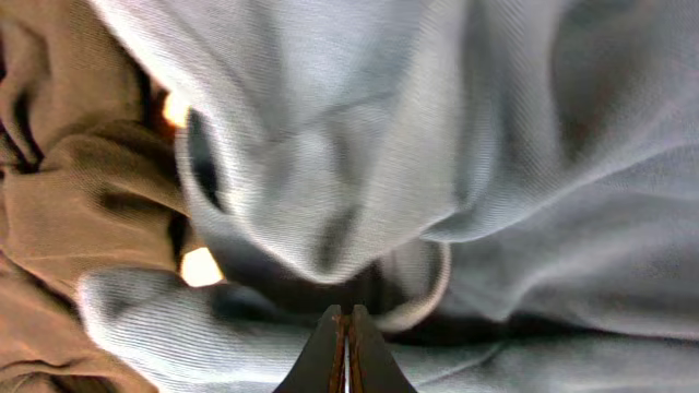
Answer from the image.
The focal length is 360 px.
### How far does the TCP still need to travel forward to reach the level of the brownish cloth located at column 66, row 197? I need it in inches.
2.0 in

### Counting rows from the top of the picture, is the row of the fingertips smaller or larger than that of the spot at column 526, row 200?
Larger

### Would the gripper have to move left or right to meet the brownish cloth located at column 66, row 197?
Left

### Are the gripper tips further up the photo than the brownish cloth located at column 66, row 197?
No

